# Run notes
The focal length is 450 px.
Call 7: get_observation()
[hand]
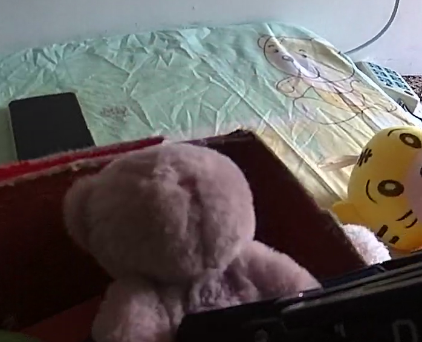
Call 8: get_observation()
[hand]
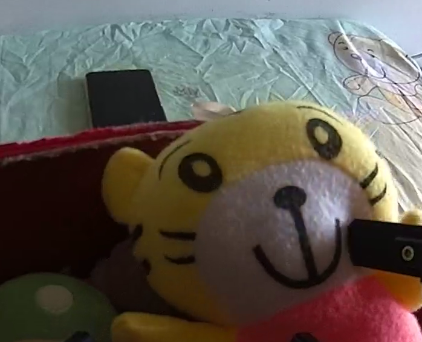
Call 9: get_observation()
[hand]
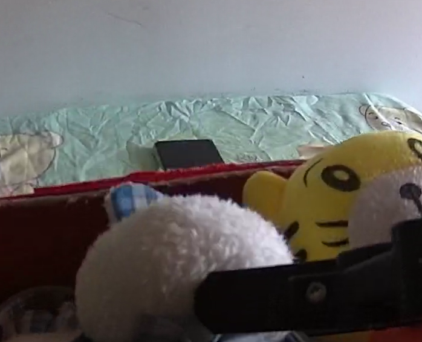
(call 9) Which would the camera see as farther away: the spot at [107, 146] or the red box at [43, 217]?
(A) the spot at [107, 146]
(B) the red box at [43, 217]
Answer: (A) the spot at [107, 146]
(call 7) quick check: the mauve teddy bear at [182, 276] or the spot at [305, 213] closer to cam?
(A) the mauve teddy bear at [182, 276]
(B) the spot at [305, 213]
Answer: (A) the mauve teddy bear at [182, 276]
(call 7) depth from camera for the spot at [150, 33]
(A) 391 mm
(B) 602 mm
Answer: (B) 602 mm
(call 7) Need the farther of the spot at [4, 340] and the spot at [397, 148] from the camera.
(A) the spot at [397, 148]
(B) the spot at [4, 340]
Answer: (A) the spot at [397, 148]
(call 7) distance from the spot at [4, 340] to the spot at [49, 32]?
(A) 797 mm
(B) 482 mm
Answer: (B) 482 mm
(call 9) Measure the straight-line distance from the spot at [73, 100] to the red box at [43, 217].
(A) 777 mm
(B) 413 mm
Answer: (B) 413 mm
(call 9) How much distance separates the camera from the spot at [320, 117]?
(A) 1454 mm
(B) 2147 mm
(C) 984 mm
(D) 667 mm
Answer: (D) 667 mm
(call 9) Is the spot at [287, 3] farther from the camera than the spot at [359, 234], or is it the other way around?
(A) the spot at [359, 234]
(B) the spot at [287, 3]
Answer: (B) the spot at [287, 3]
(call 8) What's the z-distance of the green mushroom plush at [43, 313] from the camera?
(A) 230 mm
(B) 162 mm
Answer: (B) 162 mm
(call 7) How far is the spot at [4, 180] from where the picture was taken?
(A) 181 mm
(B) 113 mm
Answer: (A) 181 mm
